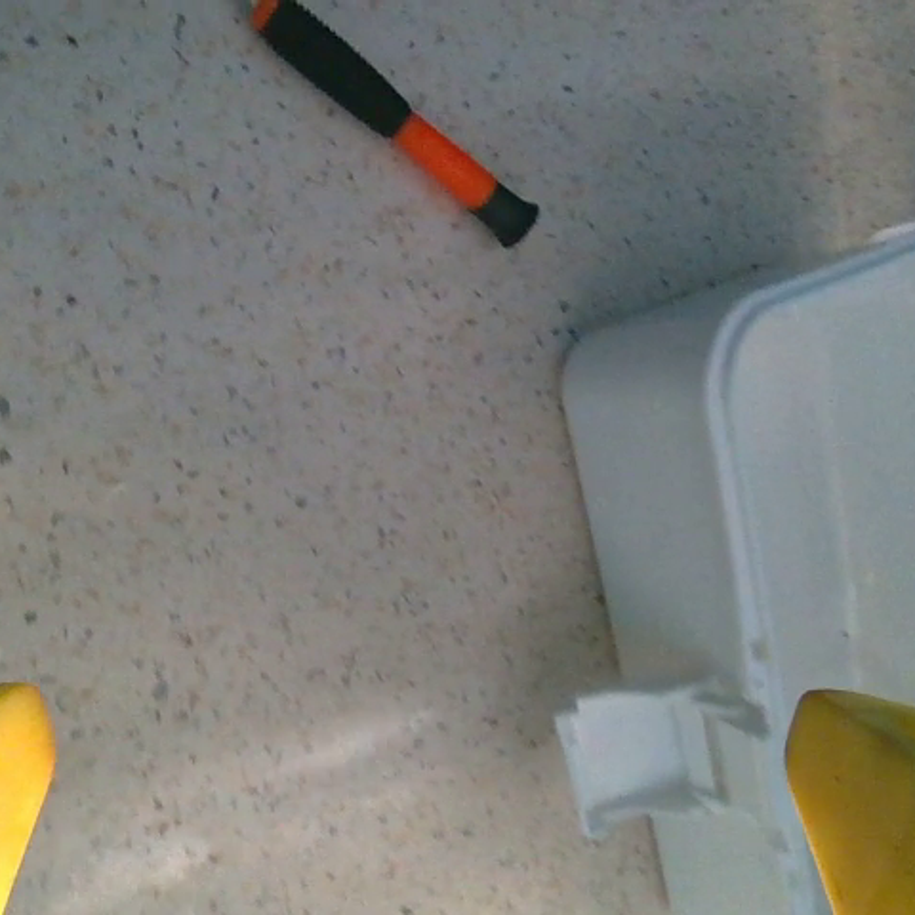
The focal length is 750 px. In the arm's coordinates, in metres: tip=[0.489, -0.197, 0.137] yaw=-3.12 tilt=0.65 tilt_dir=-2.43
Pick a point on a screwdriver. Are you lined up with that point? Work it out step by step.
Screwdriver: at (302, 39)
Where the gripper would land if lowered vertically: (191, 555)
Error right in the picture ≈ 0.028 m
Error up in the picture ≈ 0.133 m
Picture right, in the arm's axes = (cos(yaw), sin(yaw)) = (cos(-3.12), sin(-3.12)) = (-1.000, -0.022)
Picture up, in the arm's axes = (-sin(yaw), cos(yaw)) = (0.022, -1.000)
Move = error right × picture right + error up × picture up = 0.028 × (-1.000, -0.022) + 0.133 × (0.022, -1.000) = (-0.025, -0.134) m
New position = tip + move = (0.489, -0.197) + (-0.025, -0.134) = (0.464, -0.331) m
Length of the move = √((-0.025)² + (-0.134)²) = 0.136 m
Lined up (within 0.02 m)? 0.136 ≥ 0.02, so no
